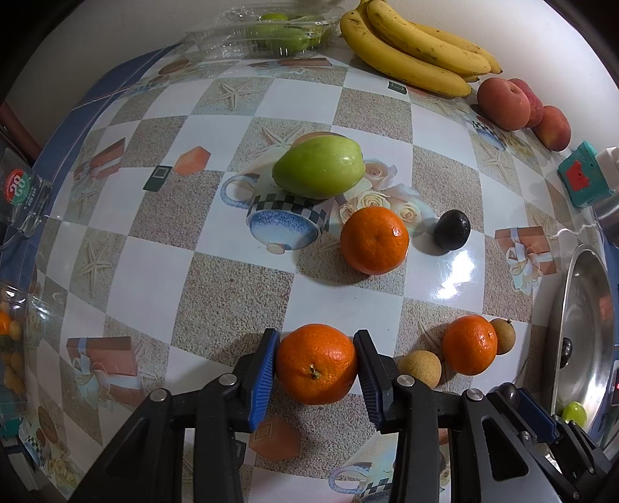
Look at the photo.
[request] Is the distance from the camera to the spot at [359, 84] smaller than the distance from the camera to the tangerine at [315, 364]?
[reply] nope
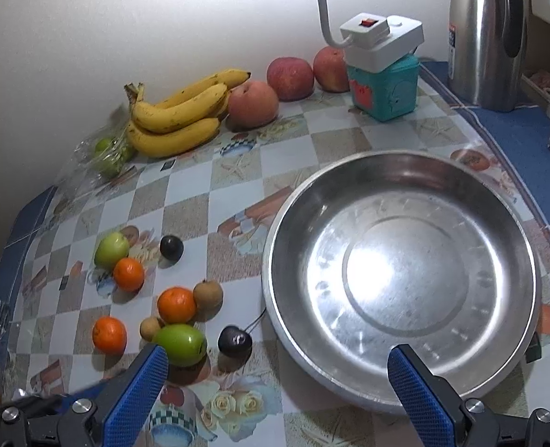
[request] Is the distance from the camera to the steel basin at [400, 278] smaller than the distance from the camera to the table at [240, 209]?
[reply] yep
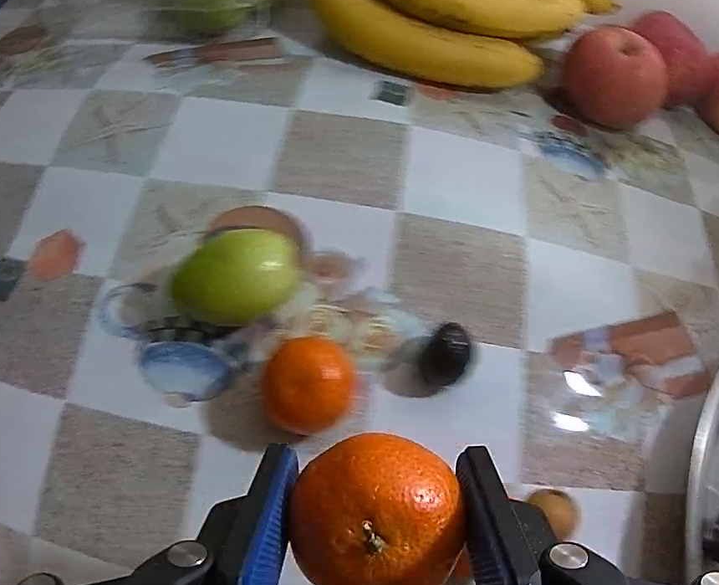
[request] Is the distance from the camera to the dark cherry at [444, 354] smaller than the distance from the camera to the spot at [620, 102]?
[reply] yep
